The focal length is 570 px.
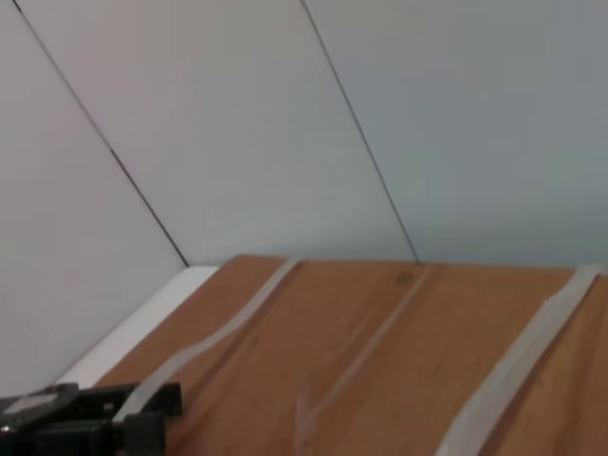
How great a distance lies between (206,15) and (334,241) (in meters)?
0.312

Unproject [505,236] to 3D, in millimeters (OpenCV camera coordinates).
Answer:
(203, 7, 601)

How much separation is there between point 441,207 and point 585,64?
0.216 metres

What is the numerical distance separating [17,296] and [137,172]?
0.831 feet

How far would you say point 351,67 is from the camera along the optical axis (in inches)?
23.07

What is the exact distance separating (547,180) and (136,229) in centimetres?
64.2

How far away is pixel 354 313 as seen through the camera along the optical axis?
0.414 meters

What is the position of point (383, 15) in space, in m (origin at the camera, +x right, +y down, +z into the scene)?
(0.067, -0.196, 0.532)

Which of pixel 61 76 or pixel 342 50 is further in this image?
pixel 61 76

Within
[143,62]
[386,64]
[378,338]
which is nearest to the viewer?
[378,338]

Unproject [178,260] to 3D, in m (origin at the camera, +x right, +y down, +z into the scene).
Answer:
(-0.227, 0.054, 0.990)

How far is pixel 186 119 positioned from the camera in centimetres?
76.8

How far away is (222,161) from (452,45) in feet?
1.214

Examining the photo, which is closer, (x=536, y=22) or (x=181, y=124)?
(x=536, y=22)

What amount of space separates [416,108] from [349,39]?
3.73 inches

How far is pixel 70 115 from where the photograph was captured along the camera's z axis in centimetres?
86.5

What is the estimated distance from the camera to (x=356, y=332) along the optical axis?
0.396 metres

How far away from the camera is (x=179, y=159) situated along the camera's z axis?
83.1 cm

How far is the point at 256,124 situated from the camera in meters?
0.699

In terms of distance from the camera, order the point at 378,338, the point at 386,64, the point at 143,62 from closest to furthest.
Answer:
the point at 378,338 < the point at 386,64 < the point at 143,62

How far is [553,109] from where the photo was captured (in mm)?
491

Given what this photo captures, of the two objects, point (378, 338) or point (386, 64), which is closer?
point (378, 338)

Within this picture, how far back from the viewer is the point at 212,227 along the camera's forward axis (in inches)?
35.11
